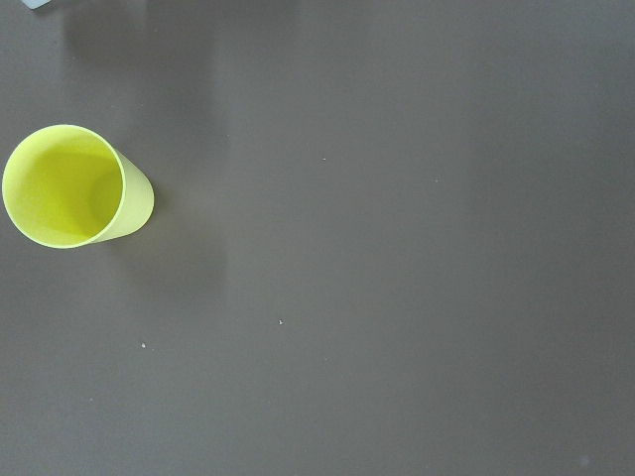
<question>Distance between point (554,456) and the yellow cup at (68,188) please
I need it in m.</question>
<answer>0.419 metres</answer>
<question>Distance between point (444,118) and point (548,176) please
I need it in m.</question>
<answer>0.094 metres</answer>
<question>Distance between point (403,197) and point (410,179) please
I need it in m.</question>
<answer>0.015 metres</answer>
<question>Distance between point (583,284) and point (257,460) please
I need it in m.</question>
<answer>0.290 metres</answer>
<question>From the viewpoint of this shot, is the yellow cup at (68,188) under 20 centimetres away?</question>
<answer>no</answer>
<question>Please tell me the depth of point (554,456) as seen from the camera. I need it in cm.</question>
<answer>36.0 centimetres</answer>
